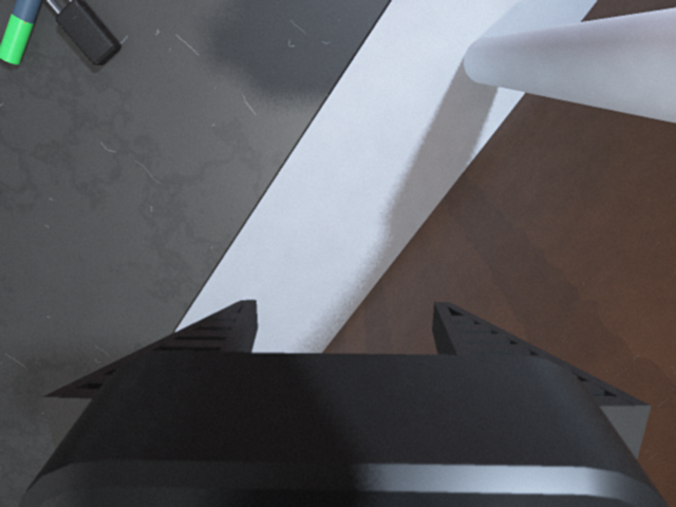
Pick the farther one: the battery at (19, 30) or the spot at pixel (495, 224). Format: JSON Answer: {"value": "spot at pixel (495, 224)"}
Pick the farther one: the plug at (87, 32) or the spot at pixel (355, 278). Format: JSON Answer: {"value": "spot at pixel (355, 278)"}
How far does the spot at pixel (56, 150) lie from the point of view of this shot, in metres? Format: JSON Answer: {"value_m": 0.423}
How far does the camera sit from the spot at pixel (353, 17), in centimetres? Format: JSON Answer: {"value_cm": 38.4}
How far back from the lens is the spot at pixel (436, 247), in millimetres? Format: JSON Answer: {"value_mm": 1041}
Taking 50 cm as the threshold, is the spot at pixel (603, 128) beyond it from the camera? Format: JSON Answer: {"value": true}
